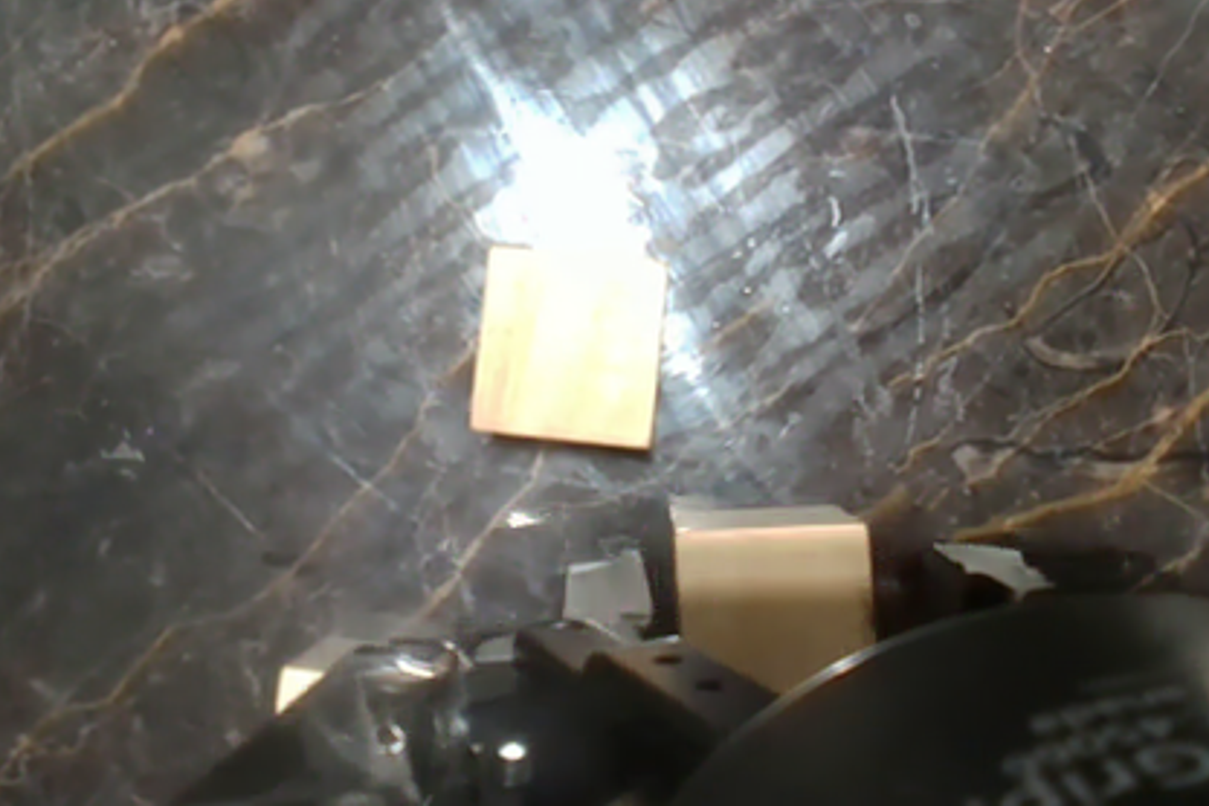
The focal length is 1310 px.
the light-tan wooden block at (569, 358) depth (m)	0.208
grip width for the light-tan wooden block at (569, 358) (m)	0.029
